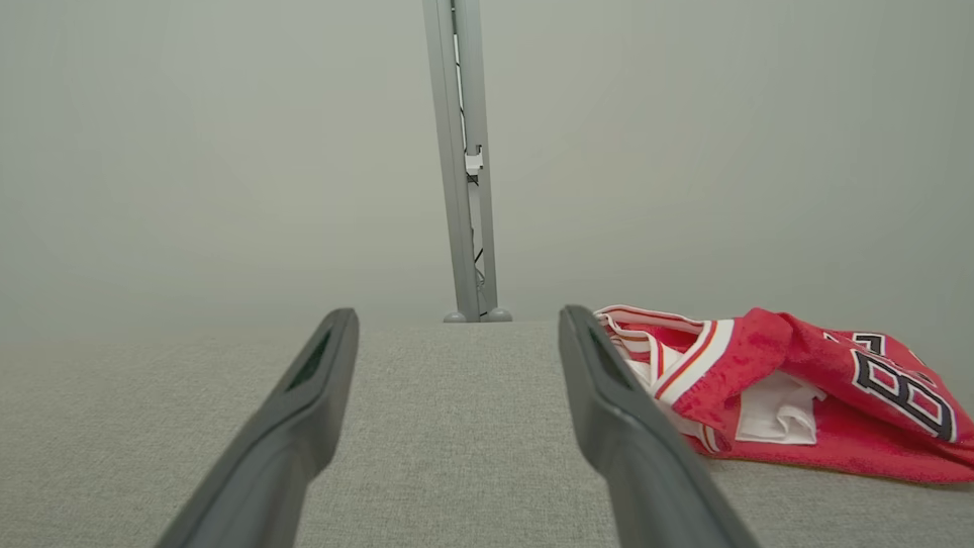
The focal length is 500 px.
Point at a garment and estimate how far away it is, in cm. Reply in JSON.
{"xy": [790, 392], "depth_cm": 30.8}
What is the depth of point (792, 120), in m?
0.62
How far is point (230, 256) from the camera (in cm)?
78.8
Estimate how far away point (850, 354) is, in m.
0.27
